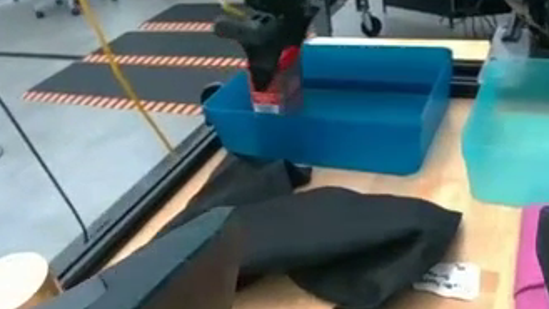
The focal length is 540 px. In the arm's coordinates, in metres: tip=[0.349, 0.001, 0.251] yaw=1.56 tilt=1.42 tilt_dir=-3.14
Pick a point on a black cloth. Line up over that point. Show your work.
Black cloth: pixel (354, 244)
Where the gripper would land: below the picture
Offset right in the picture ≈ -0.019 m
Offset up in the picture ≈ 0.241 m
Picture right, in the arm's axes = (cos(yaw), sin(yaw)) = (cos(1.56), sin(1.56)) = (0.011, 1.000)
Picture up, in the arm's axes = (-sin(yaw), cos(yaw)) = (-1.000, 0.011)
Move = offset right * picture right + offset up * picture up = -0.019 * (0.011, 1.000) + 0.241 * (-1.000, 0.011) = (-0.241, -0.016) m
New position = tip + move = (0.349, 0.001) + (-0.241, -0.016) = (0.108, -0.015) m
Length of the move = sqrt((-0.241)^2 + (-0.016)^2) = 0.242 m
Lined up already (within 0.02 m)? 0.242 >= 0.02, so no
